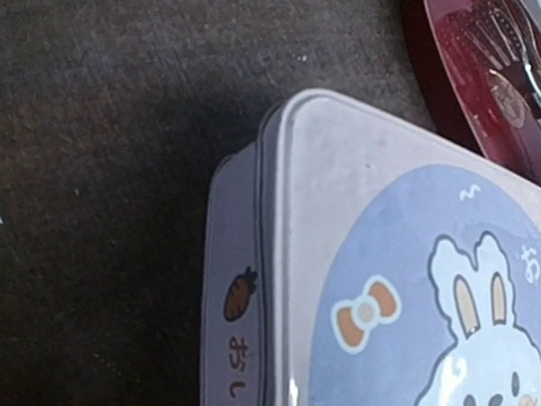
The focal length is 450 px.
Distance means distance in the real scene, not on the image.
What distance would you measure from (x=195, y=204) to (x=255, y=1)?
0.376 ft

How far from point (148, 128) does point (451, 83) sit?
0.183 metres

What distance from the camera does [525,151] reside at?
1.192 ft

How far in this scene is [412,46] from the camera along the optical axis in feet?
0.905

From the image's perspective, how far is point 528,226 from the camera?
176mm

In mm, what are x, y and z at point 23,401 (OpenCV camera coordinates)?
(-79, 58, 115)

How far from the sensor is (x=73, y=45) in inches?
6.07

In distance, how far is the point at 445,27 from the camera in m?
0.334

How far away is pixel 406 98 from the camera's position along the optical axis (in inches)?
10.40

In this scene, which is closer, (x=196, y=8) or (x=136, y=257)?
(x=136, y=257)

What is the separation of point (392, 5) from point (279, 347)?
268 millimetres

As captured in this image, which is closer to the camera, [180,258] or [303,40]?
[180,258]

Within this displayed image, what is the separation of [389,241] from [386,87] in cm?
15.5

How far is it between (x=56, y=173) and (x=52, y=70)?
0.040m

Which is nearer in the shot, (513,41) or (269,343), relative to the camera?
(269,343)

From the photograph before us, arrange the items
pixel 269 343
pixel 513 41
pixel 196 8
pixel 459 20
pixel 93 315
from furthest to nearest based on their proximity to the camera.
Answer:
pixel 459 20, pixel 513 41, pixel 196 8, pixel 93 315, pixel 269 343

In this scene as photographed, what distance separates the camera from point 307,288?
110 millimetres

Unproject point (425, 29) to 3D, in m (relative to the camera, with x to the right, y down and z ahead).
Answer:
(0.096, -0.114, 0.261)

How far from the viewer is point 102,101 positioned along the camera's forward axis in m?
0.156

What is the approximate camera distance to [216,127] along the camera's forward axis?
0.181m

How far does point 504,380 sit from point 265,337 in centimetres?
9.8

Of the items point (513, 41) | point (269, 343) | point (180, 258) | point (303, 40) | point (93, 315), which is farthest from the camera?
point (513, 41)

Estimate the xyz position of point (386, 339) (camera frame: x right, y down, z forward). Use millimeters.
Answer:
(32, 38, 117)
